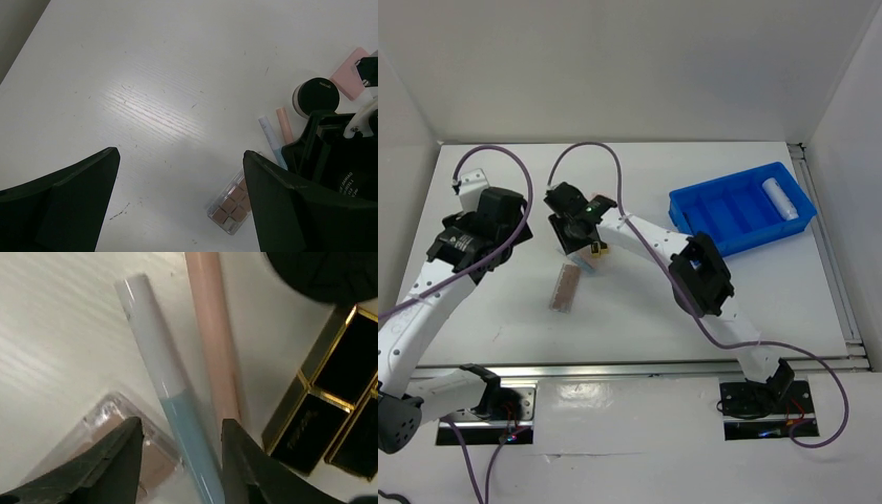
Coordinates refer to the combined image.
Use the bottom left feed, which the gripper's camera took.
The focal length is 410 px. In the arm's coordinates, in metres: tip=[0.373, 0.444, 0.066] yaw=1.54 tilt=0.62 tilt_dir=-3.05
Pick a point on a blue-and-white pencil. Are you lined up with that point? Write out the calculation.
Blue-and-white pencil: pixel (162, 377)
Going straight down, the gripper lands at: (192, 392)
Gap right in the picture ≈ -0.014 m
Gap up in the picture ≈ 0.007 m
Picture right, in the arm's axes = (cos(yaw), sin(yaw)) = (cos(1.54), sin(1.54)) = (0.031, 1.000)
Picture up, in the arm's axes = (-sin(yaw), cos(yaw)) = (-1.000, 0.031)
Move = gap right × picture right + gap up × picture up = -0.014 × (0.031, 1.000) + 0.007 × (-1.000, 0.031) = (-0.007, -0.014) m
Goal = tip + move = (0.373, 0.444) + (-0.007, -0.014) = (0.366, 0.430) m
Length of the move = √((-0.007)² + (-0.014)²) = 0.016 m
Lined up (within 0.02 m)? 0.016 < 0.02, so yes
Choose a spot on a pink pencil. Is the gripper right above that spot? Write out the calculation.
Pink pencil: pixel (212, 325)
Going straight down, the gripper lands at: (192, 392)
Gap right in the picture ≈ 0.009 m
Gap up in the picture ≈ 0.031 m
Picture right, in the arm's axes = (cos(yaw), sin(yaw)) = (cos(1.54), sin(1.54)) = (0.031, 1.000)
Picture up, in the arm's axes = (-sin(yaw), cos(yaw)) = (-1.000, 0.031)
Move = gap right × picture right + gap up × picture up = 0.009 × (0.031, 1.000) + 0.031 × (-1.000, 0.031) = (-0.031, 0.010) m
Goal = tip + move = (0.373, 0.444) + (-0.031, 0.010) = (0.342, 0.454) m
Length of the move = √((-0.031)² + 0.010²) = 0.033 m
Lined up (within 0.02 m)? 0.033 ≥ 0.02, so no
